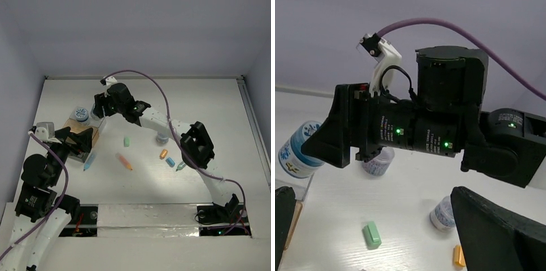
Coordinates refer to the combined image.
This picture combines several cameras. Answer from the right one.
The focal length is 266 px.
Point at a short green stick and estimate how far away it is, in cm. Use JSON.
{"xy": [372, 234], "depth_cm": 46.7}
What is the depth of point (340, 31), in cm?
63.2
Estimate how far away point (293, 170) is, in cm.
40.5
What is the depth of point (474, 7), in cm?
67.0
